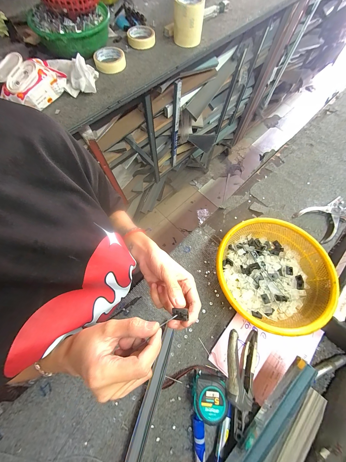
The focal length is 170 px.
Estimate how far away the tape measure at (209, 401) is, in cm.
32.6
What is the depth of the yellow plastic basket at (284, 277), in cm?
39.0
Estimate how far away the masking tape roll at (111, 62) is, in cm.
55.6
